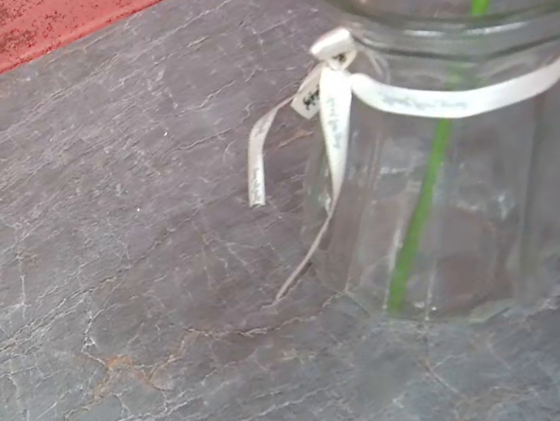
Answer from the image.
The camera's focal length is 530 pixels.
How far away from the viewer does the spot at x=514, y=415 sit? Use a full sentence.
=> The spot at x=514, y=415 has a depth from the camera of 28.3 cm.
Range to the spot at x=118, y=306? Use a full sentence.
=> Measured from the camera, the spot at x=118, y=306 is 32.2 cm away.
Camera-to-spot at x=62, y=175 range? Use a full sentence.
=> The z-distance from the camera to the spot at x=62, y=175 is 38.1 cm.
